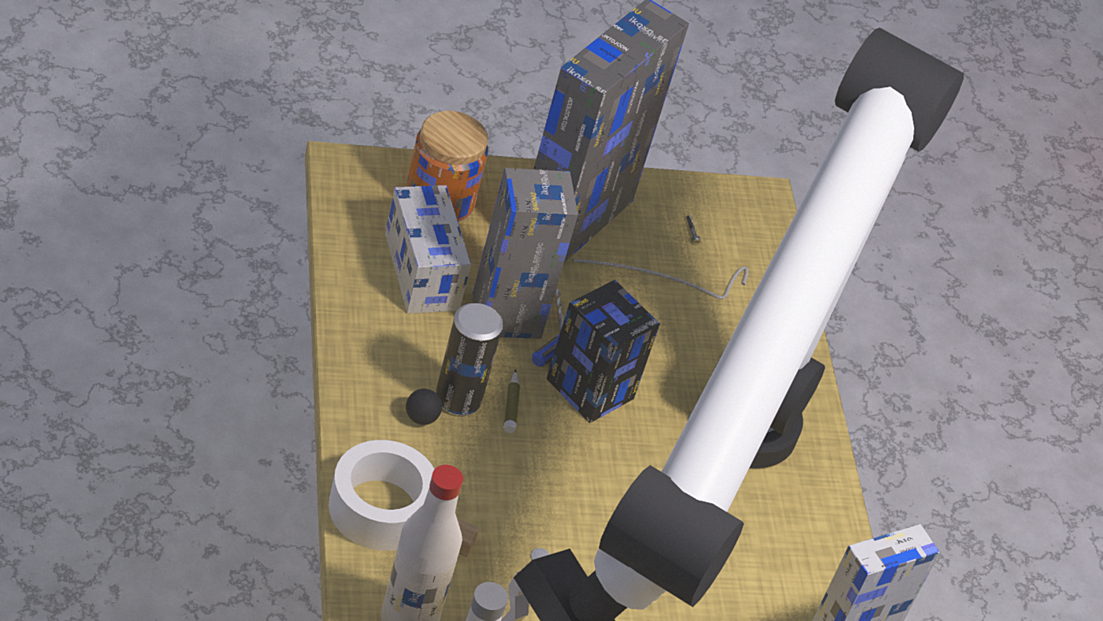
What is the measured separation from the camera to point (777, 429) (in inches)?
101.33

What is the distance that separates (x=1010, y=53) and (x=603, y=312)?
1.956 m

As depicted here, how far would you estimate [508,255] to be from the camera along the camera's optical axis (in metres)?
2.581

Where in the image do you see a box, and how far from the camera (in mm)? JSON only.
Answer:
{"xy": [602, 351], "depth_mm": 2548}

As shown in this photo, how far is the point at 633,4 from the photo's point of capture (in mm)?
4167

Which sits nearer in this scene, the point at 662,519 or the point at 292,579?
the point at 662,519

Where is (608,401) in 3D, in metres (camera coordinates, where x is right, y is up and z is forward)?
(0.064, -0.101, 2.614)

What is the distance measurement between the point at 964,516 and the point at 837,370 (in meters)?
0.313

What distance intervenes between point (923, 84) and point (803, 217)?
19.5cm

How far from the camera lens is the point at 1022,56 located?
14.077 feet

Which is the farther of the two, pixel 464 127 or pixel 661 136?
pixel 661 136

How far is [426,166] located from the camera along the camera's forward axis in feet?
8.943

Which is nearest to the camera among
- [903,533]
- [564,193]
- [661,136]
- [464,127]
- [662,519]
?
[662,519]

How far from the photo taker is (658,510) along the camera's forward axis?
206.8 centimetres

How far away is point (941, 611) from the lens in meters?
3.369

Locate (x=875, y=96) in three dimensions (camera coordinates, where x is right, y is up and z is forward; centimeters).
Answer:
(32.1, 21.2, 232.4)

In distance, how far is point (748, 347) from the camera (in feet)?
7.122

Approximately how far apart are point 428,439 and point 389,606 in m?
0.258
